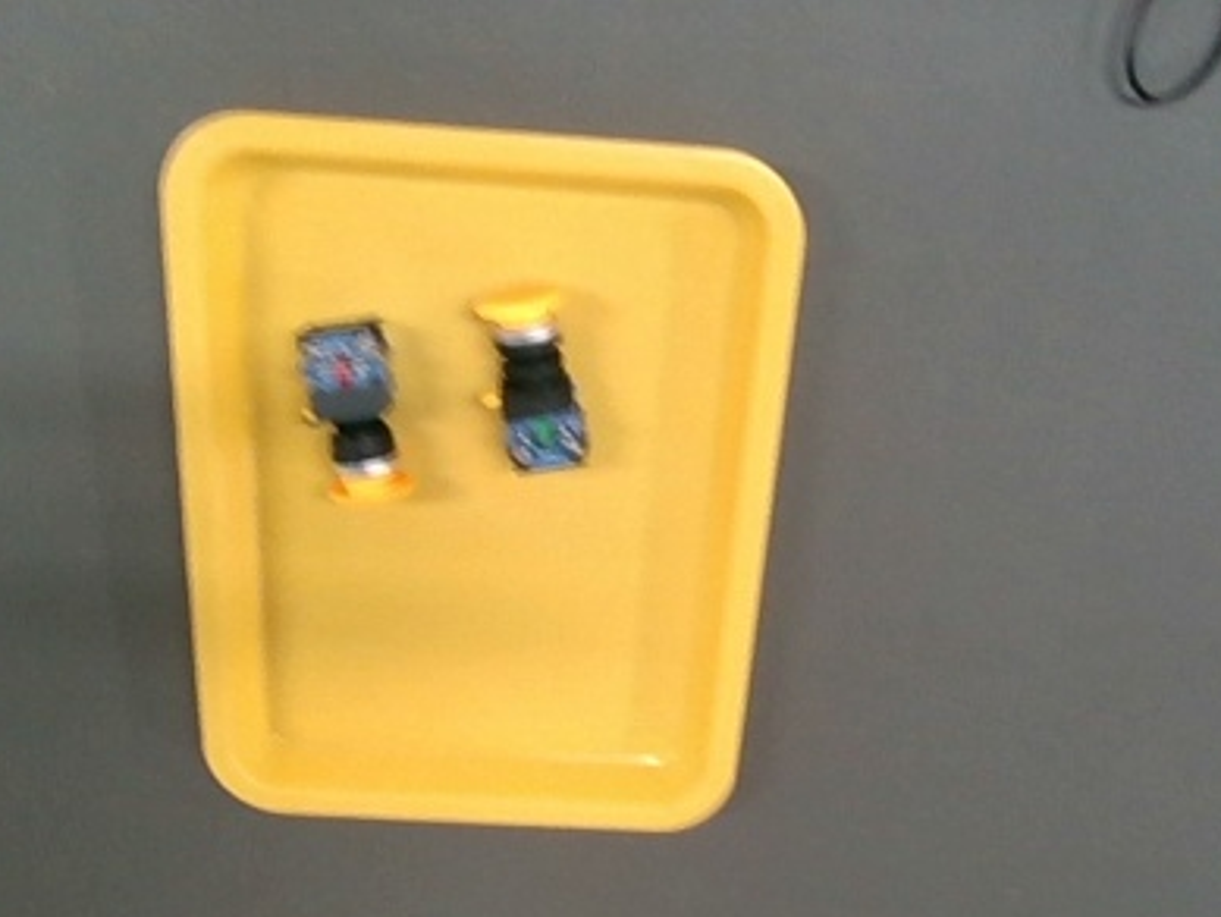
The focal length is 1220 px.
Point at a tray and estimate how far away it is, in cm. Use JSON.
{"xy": [488, 730], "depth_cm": 63.5}
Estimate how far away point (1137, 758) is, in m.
0.657
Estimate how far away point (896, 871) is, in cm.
68.2
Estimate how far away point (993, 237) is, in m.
0.543
